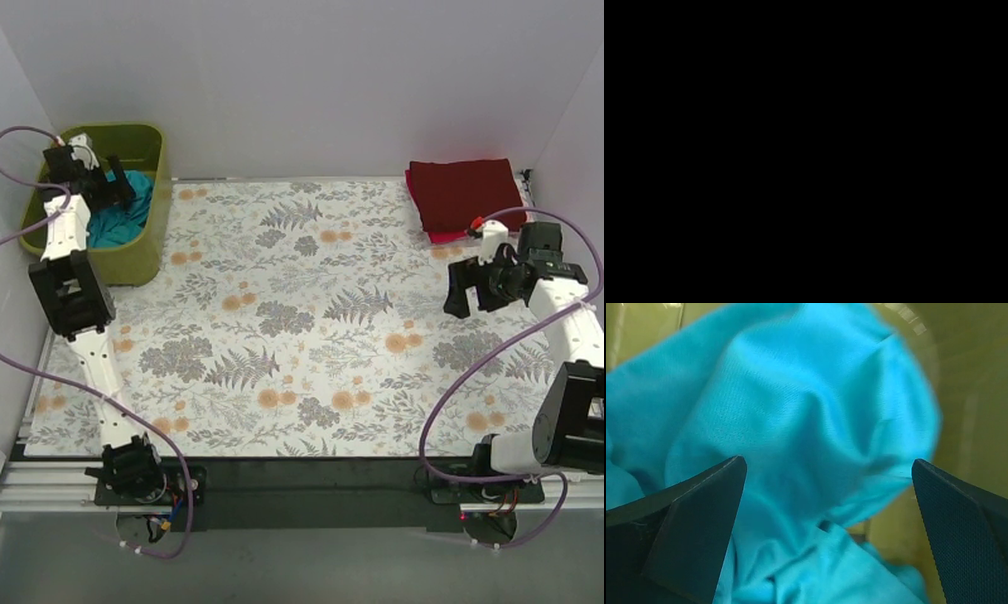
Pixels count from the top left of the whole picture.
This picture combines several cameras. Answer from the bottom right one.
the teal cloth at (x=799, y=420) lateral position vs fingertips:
left by 14 millimeters
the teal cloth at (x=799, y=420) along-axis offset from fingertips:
15 millimeters
